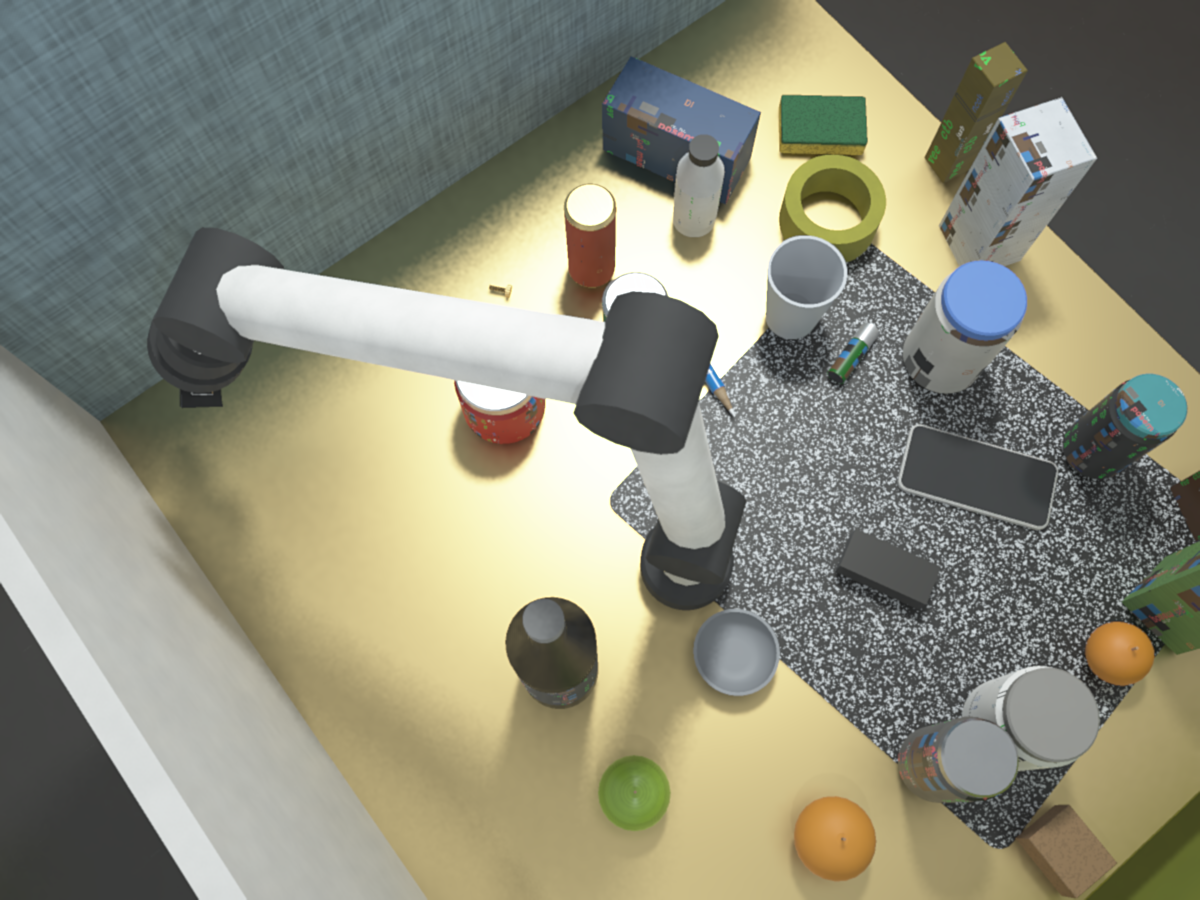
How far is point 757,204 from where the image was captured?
1.26 meters

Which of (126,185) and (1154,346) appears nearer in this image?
(126,185)

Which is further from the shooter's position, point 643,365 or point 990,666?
point 990,666

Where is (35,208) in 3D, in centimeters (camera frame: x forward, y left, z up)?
(89.3, 45.1, 19.3)

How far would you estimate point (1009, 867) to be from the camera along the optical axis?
1042 mm

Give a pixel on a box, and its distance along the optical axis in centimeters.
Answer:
(1016,184), 106.5 centimeters

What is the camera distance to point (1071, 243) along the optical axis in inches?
81.58

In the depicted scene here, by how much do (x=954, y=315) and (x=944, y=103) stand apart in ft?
4.22

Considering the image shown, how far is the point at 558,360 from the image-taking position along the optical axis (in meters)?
0.68

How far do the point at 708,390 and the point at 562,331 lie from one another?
1.708 feet

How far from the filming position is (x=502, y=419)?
109.9 centimetres

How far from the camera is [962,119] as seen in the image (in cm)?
117.3

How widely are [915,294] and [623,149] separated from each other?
14.27 inches

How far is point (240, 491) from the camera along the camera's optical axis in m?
1.16

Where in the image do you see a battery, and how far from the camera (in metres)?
(853, 353), 1.179 metres

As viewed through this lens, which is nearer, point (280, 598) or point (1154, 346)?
point (280, 598)

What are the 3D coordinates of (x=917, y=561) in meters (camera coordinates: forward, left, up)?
(1.102, -0.313, -0.110)

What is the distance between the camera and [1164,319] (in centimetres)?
202.3

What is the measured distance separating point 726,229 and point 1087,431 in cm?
43.5
